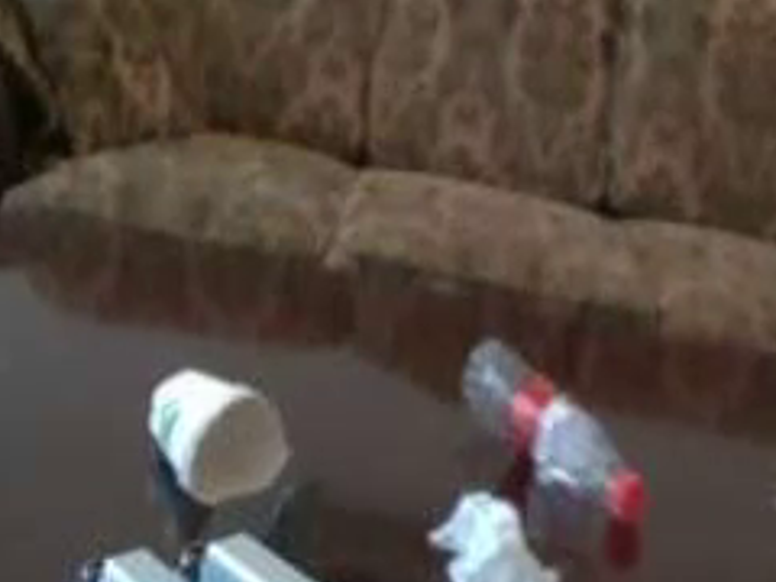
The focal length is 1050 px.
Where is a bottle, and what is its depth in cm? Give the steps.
Position in the image: (512, 396)
Edge pixels: (471, 358), (638, 515)
Size in the image = √((638 - 471)² + (515 - 358)²) = 229 px
Physical size ≈ 19.9 cm
Distance from the camera = focal length · physical size / size in the image = 1050 · 19.9 / 229 = 91.2 cm
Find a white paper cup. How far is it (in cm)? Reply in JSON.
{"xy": [218, 428], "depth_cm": 80.7}
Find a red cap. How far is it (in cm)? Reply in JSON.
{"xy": [625, 486], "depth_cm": 92.8}
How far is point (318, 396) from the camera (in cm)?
103.8
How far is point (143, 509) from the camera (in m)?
0.80
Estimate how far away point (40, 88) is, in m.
1.83
